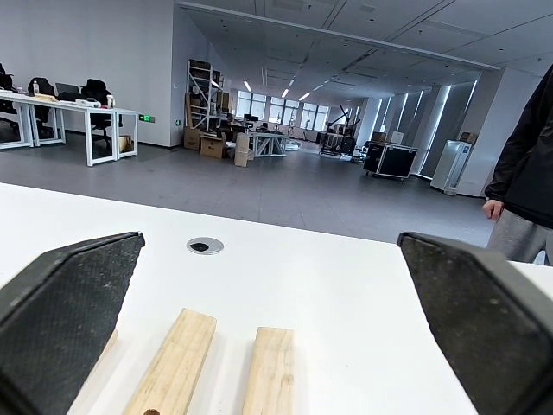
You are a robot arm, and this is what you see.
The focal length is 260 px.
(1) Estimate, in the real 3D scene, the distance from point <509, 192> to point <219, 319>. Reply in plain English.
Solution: That's roughly 120.0cm.
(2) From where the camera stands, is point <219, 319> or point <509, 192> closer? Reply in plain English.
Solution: Closer: point <219, 319>
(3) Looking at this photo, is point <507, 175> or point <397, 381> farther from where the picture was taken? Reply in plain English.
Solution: Point <507, 175> is the farther one.
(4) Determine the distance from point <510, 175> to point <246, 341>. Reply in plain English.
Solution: It's about 124.6cm.
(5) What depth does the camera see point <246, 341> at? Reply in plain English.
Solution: The depth is 25.5cm.
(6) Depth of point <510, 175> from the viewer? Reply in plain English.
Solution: Looks like 101.3cm.
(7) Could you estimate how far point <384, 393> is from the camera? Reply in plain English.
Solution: The camera is 22.8cm from point <384, 393>.
